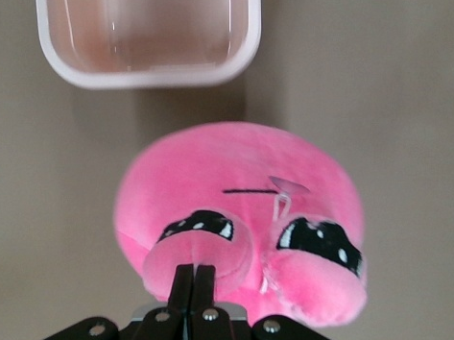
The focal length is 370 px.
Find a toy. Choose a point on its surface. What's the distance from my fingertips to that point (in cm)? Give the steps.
Where the fingertips would meet: at (195, 285), depth ≈ 16.4 cm
Toy: at (244, 199), depth ≈ 20.2 cm
Ahead = object depth - fingertip depth = 20.2 - 16.4 = 3.8 cm
Right of the fingertips ≈ 2.4 cm
Down from the fingertips ≈ -3.3 cm
Total distance = √(ahead² + right² + down²) = √(3.8² + 2.4² + (-3.3)²) = 5.6 cm
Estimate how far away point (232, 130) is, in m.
0.232
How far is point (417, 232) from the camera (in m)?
0.536
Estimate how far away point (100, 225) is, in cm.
56.0
